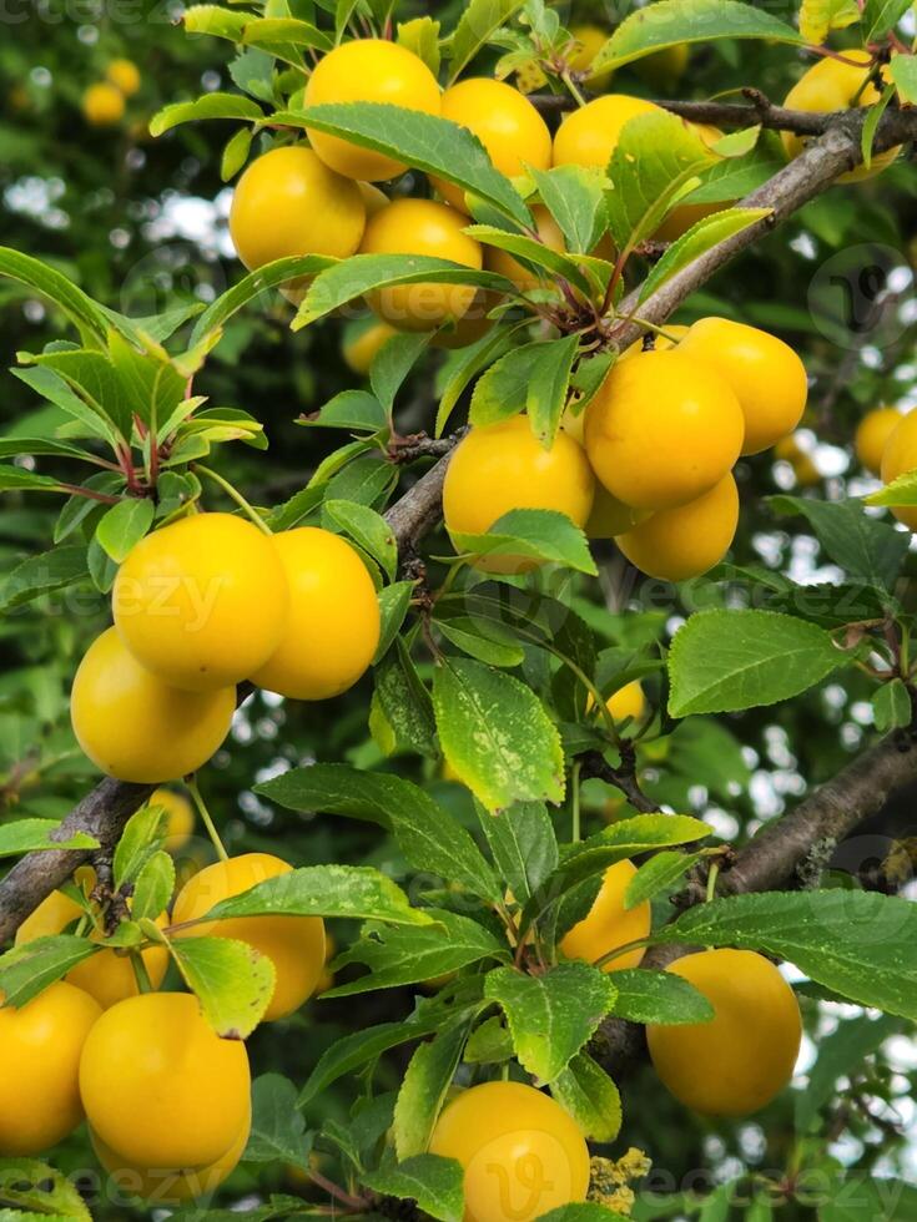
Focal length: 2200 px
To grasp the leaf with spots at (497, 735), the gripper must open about 2.0 cm.
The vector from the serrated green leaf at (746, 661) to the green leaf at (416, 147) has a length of 12.0 cm.
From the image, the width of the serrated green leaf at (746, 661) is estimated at 1.9 cm.
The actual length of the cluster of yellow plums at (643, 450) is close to 7.1 cm.
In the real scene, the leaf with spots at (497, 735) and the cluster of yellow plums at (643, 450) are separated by 5.8 cm, point to point.
